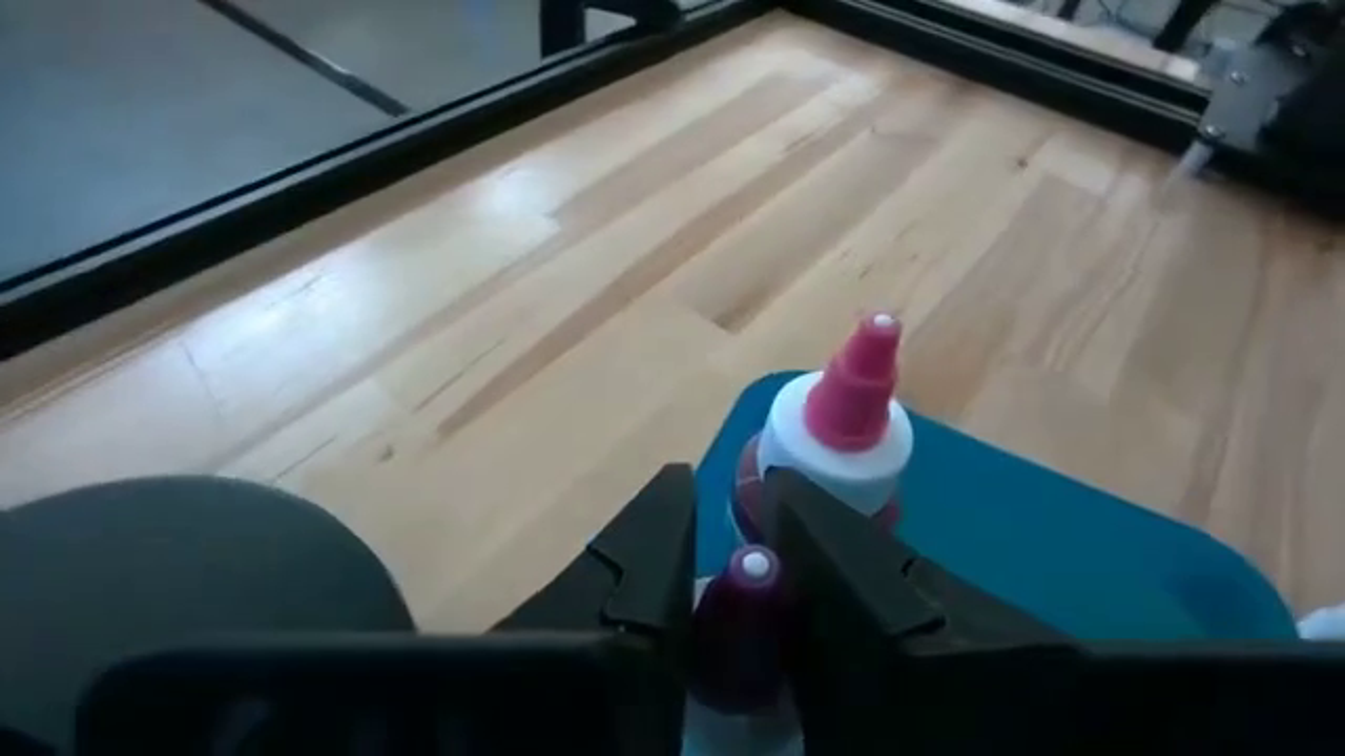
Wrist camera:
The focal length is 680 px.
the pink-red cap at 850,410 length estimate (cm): 2.3
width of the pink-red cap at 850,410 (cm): 1.2
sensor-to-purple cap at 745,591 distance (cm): 8.7
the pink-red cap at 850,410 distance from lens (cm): 11.7
